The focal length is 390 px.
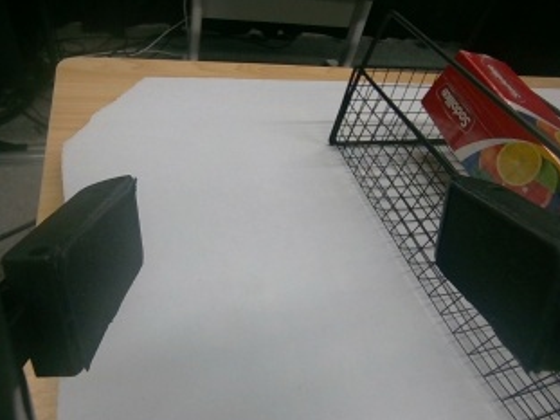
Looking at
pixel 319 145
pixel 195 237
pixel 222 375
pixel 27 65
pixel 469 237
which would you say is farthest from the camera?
pixel 27 65

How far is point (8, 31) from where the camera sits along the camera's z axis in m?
1.170

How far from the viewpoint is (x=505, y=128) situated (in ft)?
0.919

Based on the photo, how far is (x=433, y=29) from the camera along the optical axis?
2492 mm

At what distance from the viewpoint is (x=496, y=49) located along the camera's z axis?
1.494 m

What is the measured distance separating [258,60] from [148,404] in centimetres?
201.7

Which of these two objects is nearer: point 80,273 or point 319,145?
point 80,273

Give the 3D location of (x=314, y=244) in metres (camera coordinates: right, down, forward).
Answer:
(0.023, 0.023, 0.269)

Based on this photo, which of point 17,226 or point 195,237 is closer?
point 195,237

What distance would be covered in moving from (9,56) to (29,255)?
1.512 m

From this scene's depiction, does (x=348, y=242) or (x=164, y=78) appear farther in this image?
(x=164, y=78)

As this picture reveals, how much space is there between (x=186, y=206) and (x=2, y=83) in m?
1.392

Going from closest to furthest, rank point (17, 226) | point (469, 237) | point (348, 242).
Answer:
point (469, 237), point (348, 242), point (17, 226)

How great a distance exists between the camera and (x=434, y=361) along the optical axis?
0.224 meters

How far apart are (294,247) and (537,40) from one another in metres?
1.545

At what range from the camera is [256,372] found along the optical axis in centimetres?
19.8

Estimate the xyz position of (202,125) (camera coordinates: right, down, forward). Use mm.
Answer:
(-69, -75, 342)

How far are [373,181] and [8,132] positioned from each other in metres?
1.355

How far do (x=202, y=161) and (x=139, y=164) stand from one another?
48mm

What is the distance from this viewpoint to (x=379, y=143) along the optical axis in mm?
376

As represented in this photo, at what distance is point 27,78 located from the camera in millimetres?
1281

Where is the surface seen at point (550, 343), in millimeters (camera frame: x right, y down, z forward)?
(48, 24, 72)

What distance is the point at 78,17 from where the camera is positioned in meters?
1.853
